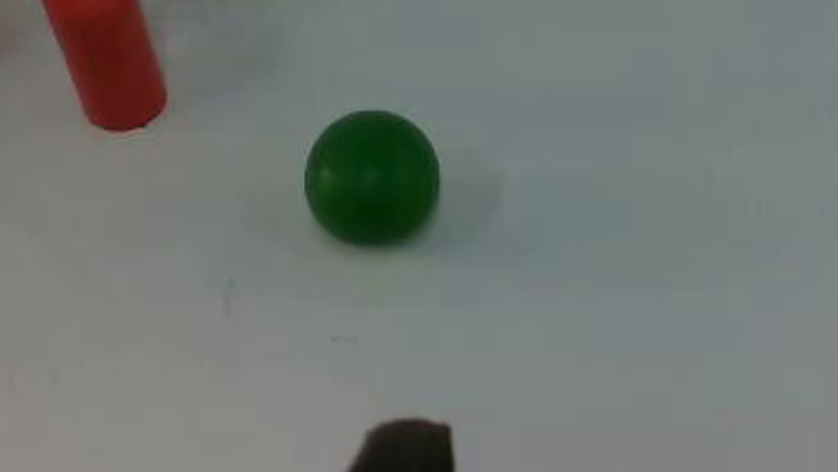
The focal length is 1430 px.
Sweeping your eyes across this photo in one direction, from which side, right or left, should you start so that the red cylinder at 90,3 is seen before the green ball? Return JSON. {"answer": "left"}
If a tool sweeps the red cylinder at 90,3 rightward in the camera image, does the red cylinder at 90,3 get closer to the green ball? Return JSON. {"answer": "yes"}
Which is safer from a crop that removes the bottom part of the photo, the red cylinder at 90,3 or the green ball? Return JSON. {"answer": "the red cylinder"}
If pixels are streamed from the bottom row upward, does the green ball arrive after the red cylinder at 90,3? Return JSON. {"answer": "no"}
